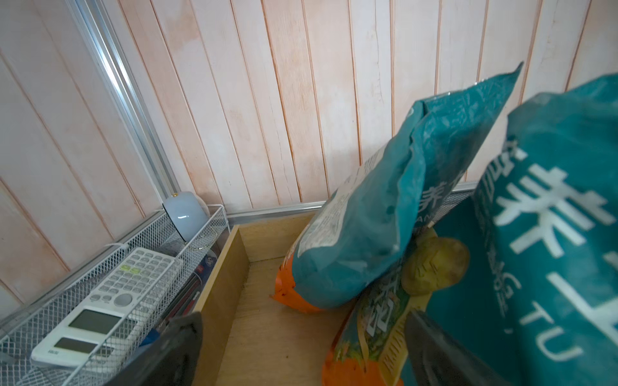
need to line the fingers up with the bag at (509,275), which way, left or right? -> The bag at (509,275)? right.
